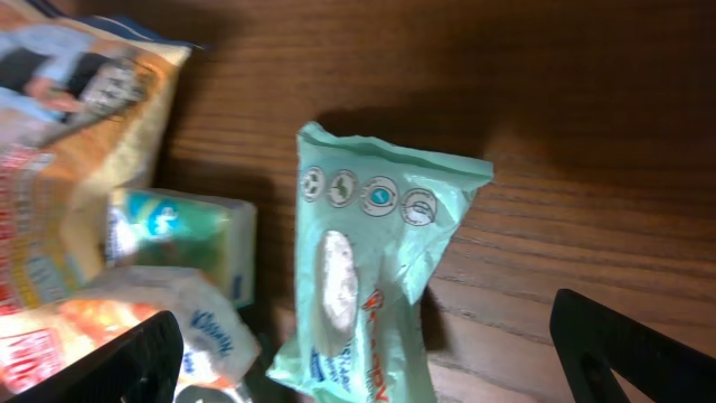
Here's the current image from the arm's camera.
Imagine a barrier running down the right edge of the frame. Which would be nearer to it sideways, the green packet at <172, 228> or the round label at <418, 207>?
the round label
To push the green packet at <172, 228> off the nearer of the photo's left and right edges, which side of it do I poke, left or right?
right
